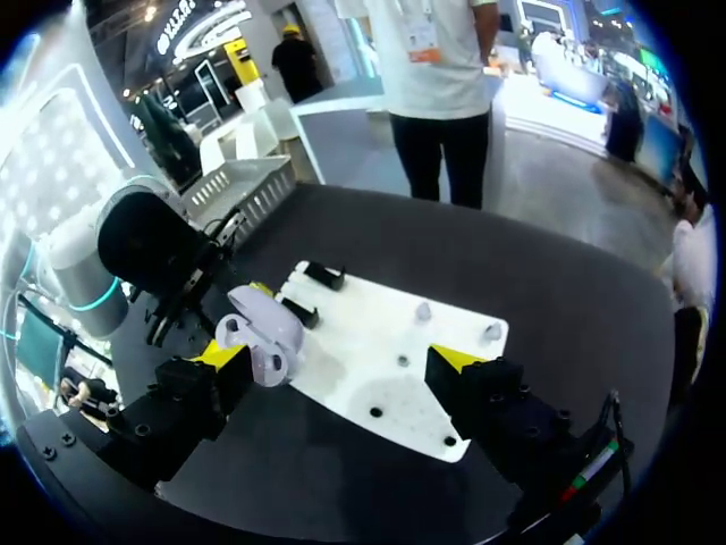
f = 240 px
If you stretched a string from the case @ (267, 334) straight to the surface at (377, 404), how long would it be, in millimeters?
The distance is about 160mm.
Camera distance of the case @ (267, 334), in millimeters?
114mm, roughly.
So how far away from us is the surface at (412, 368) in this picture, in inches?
Close to 8.9in.
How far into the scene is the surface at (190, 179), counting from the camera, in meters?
It's 2.806m away.
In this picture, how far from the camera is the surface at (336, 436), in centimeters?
I'd estimate 20.4cm.
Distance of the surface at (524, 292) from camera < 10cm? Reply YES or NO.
NO
